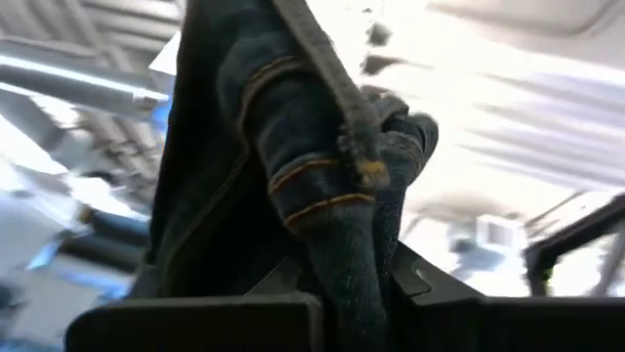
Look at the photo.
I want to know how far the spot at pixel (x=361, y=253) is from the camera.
7.1 cm.

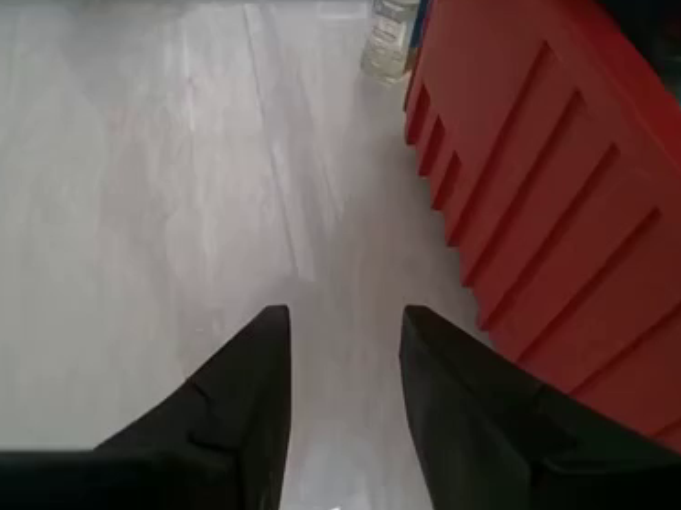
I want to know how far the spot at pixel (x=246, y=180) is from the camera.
44.6 cm.

